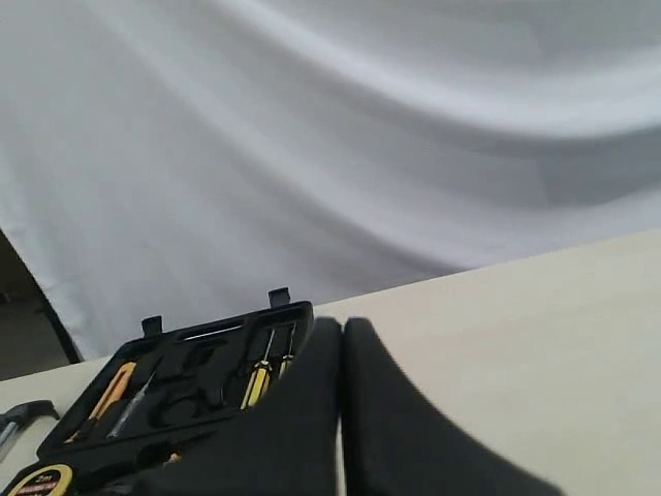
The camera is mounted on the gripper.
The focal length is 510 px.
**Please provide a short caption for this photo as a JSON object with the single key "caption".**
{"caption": "A black case of hand tools on a pale tabletop in front of a white cloth backdrop"}

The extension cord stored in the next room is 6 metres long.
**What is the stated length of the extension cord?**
The extension cord is 6 metres long.

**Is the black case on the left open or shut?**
It is open.

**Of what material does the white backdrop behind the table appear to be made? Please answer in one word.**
Fabric

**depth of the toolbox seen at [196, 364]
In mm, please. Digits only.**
620

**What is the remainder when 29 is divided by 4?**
The remainder is 1.

